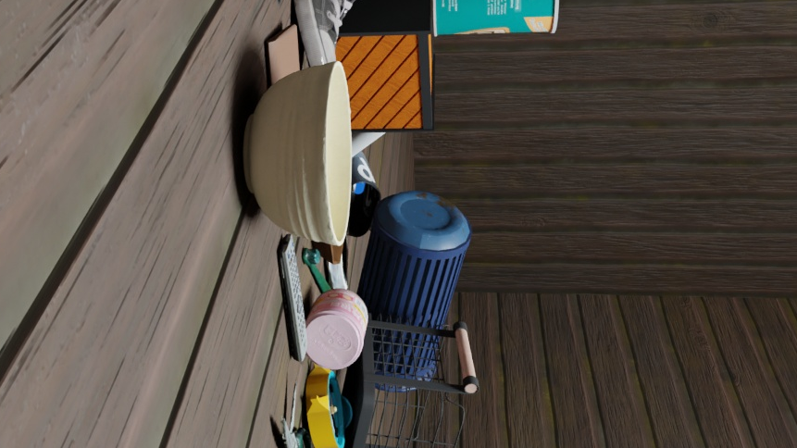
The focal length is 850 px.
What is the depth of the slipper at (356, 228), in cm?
118.0
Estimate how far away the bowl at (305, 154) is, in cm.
69.7
